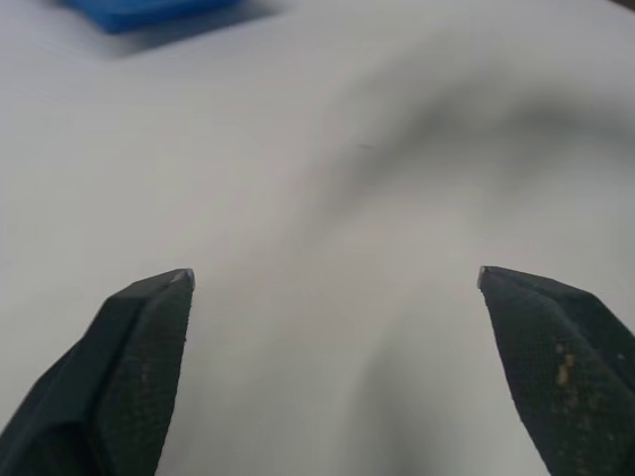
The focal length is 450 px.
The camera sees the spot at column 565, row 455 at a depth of 7.1 cm.
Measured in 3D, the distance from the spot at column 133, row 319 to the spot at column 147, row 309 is 0.4 cm.
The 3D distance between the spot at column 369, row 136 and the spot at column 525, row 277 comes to 13.9 cm.
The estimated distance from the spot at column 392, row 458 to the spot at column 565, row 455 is 5.7 cm.
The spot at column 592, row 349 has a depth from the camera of 6.5 cm.
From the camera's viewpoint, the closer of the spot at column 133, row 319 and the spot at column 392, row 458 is the spot at column 133, row 319.
